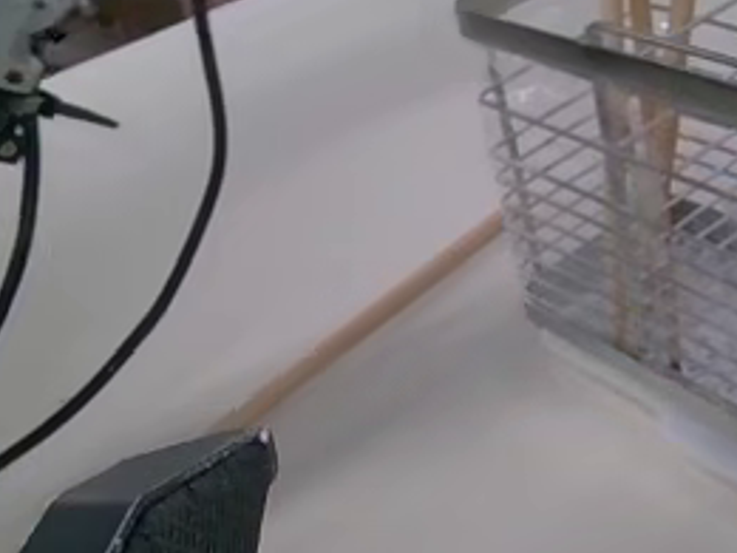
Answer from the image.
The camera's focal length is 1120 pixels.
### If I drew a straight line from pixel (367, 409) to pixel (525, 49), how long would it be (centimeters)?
Best guess: 15.8cm.

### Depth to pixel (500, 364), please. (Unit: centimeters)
Roughly 42.9cm.

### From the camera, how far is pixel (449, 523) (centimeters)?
Pixel (449, 523) sits about 36.6cm away.

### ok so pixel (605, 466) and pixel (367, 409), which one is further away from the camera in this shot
Pixel (367, 409) is further.

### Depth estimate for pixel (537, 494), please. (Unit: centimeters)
Looks like 36.7cm.

